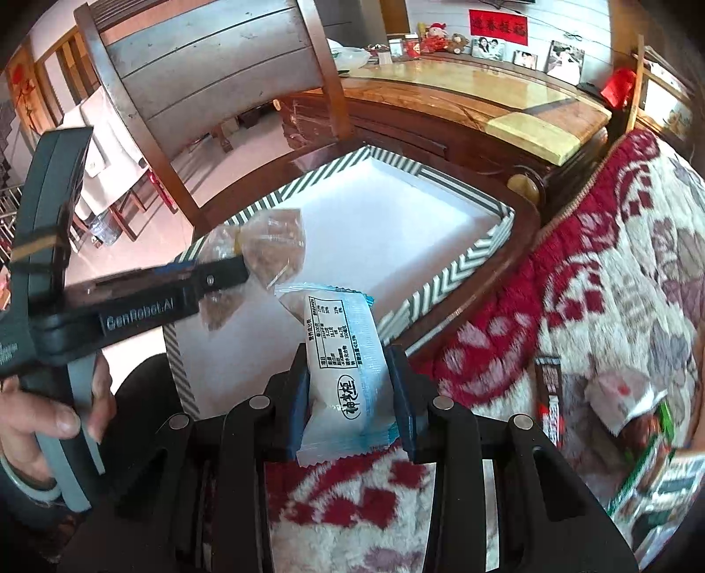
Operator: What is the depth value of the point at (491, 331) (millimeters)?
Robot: 210
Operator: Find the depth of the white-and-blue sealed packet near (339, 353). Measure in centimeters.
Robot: 10.5
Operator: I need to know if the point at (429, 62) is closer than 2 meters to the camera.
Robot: Yes.
